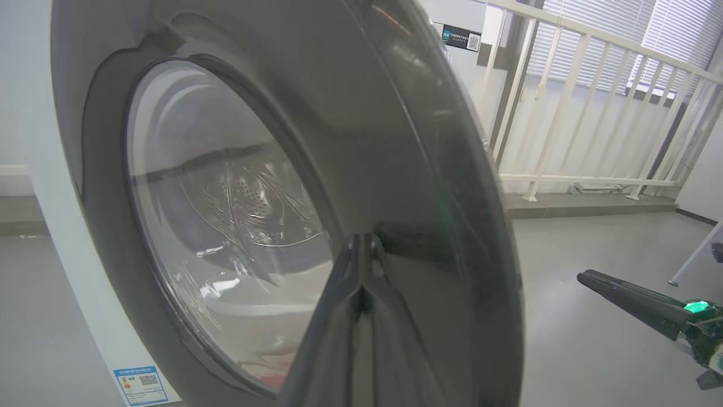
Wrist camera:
**In this image, is the surface at <560, 374> over 100 cm away from the camera?**
No.

**How much extra distance from the camera does the surface at <592, 328> have compared with the surface at <105, 276>?**
44 cm.

**For this image, is the surface at <95, 266> less than 90 cm away from the camera?**
Yes.

**Compute the norm of the vector from the surface at <531, 157> to the surface at <592, 328>.**
112 cm.

**In this picture, how far from the camera is the surface at <513, 146>?**
160 cm.

**Camera-to-surface at <531, 157> range?**
167 cm.

**For this image, determine the depth of the surface at <505, 124>.**
152 cm.

**How far does the surface at <560, 374> sit from the surface at <105, 276>?**
96 cm.

